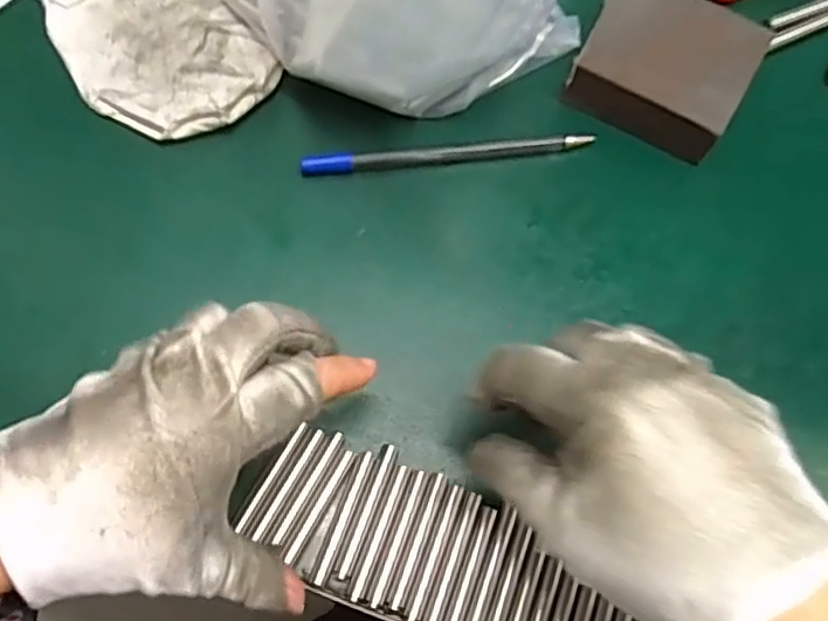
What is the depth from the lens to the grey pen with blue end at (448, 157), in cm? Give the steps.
Opposite edges: (299, 167), (594, 142)
Real size across the line of sight ≈ 14.3 cm
Size in pixels = √((594 - 299)² + (167 - 142)²) = 296 px
Focal length ≈ 710 px
Depth = focal length × real size / size in pixels = 710 × 14.3 / 296 = 34.3 cm
